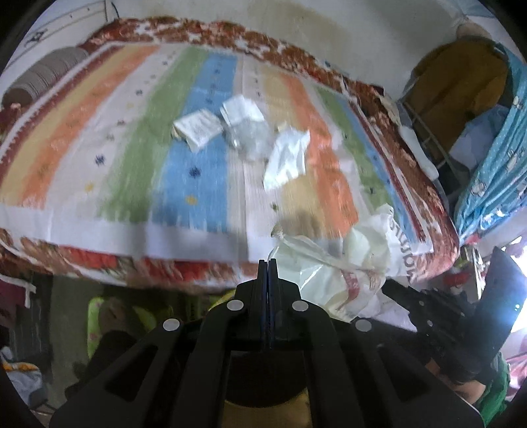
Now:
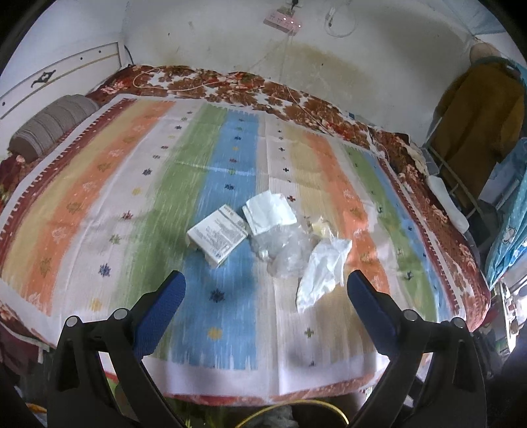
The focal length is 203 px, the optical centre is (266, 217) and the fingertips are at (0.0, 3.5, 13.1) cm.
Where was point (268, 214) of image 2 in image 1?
[240, 111]
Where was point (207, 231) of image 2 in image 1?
[190, 123]
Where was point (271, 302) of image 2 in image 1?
[240, 178]
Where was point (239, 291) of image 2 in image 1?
[214, 169]
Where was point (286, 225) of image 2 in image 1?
[254, 121]
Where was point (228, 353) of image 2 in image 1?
[202, 215]
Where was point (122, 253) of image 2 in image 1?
[116, 146]
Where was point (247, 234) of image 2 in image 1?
[222, 129]
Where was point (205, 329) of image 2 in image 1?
[183, 197]
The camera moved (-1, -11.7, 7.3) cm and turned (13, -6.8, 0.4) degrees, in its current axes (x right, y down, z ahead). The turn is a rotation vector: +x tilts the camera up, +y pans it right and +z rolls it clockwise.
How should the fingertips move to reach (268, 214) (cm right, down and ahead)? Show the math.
In image 1: (240, 111)
Lens distortion: too large to triangulate
Estimated depth ≈ 32.0 cm
Right of the camera = (x - centre x) * depth / focal length = (268 - 266) * 32.0 / 203 = 0.3 cm
Down from the camera = (y - centre y) * depth / focal length = (214 - 217) * 32.0 / 203 = -0.5 cm
From the fingertips = (right, down, depth) - fingertips = (0.3, -0.5, 32.0) - (0.0, 3.5, 13.1) = (0.3, -4.0, 18.9) cm
Between the fingers? no
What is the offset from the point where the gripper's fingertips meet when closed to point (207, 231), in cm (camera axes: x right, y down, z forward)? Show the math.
In image 1: (190, 123)
Lens distortion: too large to triangulate
Estimated depth ≈ 31.2 cm
Right of the camera ≈ -9.4 cm
Down from the camera ≈ 2.2 cm
From the fingertips = (right, down, depth) - fingertips = (-9.4, 2.2, 31.2) - (0.0, 3.5, 13.1) = (-9.4, -1.3, 18.1) cm
Between the fingers? no
